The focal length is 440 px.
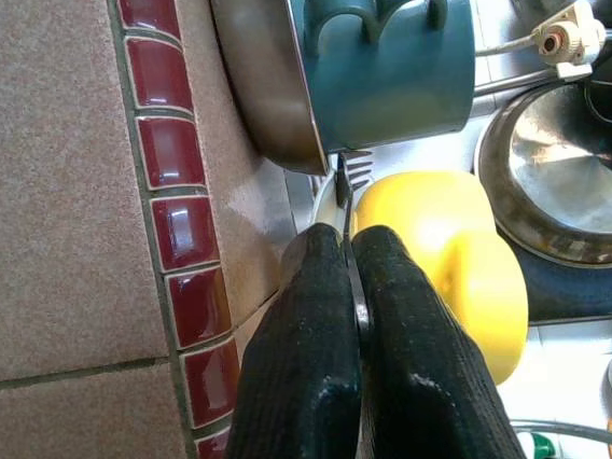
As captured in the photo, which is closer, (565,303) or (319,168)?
(319,168)

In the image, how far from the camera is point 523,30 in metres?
0.640

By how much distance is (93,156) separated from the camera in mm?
109

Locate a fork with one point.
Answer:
[347, 199]

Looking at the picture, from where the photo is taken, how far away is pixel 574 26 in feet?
1.461

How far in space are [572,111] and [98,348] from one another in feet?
2.136

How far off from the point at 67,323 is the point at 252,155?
0.095 meters

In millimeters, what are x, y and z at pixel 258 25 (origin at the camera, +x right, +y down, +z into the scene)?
(-17, -70, 148)

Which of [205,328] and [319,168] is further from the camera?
[319,168]

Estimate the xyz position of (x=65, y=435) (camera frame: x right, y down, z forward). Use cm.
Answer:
(-6.2, 5.3, 11.3)

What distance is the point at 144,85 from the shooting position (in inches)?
4.24

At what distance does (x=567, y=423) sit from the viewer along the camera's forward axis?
0.609 meters

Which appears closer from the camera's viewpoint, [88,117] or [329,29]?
[88,117]

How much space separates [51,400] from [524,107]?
647 millimetres

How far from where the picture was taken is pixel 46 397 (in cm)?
11.3

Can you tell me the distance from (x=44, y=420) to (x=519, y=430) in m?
0.689

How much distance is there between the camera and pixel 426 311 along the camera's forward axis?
65 mm

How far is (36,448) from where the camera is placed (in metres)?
0.114
